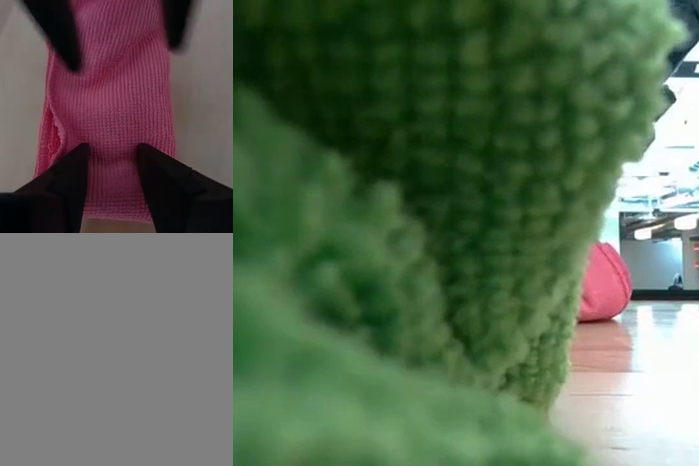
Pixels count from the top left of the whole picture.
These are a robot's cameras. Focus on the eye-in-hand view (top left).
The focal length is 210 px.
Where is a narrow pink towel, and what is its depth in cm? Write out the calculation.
Position in the image: (113, 110)
Opposite edges: (44, 102), (171, 113)
Size in pixels = √((171 − 44)² + (113 − 102)²) = 127 px
Physical size ≈ 7.4 cm
Distance from the camera = focal length × physical size ÷ size in pixels = 210 × 7.4 ÷ 127 = 12.2 cm
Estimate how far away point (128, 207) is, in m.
0.108
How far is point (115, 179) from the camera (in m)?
0.112
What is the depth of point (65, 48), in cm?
6.5
